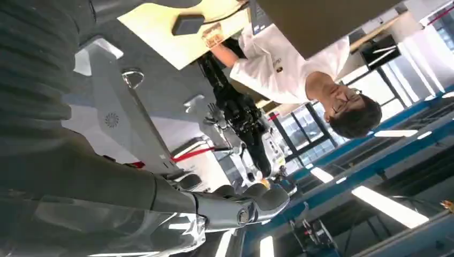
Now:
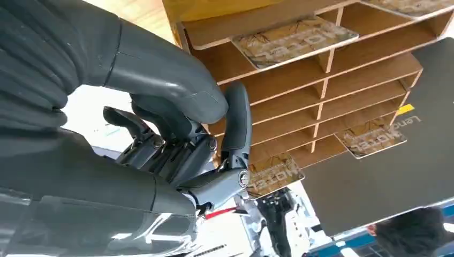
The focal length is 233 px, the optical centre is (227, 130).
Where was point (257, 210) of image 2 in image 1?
[236, 136]
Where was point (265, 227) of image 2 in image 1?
[246, 149]
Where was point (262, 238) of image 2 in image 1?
[243, 158]
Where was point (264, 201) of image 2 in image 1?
[241, 129]
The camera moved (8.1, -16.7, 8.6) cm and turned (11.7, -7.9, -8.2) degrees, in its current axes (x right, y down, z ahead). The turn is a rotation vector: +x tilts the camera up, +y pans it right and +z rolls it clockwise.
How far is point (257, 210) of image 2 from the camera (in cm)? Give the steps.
Same point in image 1: (236, 136)
Lens distortion: small
Corrected for the turn = (236, 136) rotated by (-11.7, 7.9, 8.2) degrees = (265, 189)
Disparity in y = 189 - 210 = -21 px
Pixels from centre = 189 - 130 = 59 px
Depth = (focal length · move down - pixels from centre · move ahead) / disparity = (233 · (-16.7) - 59 · 8.6) / (-21) = (-3891.1 - 507.4) / (-21) = -4398.5 / (-21) = 209.5 cm
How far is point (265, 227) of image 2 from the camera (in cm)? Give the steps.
Same point in image 1: (246, 149)
Lens distortion: small
Corrected for the turn = (246, 149) rotated by (-11.7, 7.9, 8.2) degrees = (274, 204)
Disparity in y = 204 - 227 = -23 px
Pixels from centre = 204 - 130 = 74 px
Depth = (focal length · move down - pixels from centre · move ahead) / disparity = (233 · (-16.7) - 74 · 8.6) / (-23) = (-3891.1 - 636.4) / (-23) = -4527.5 / (-23) = 196.8 cm
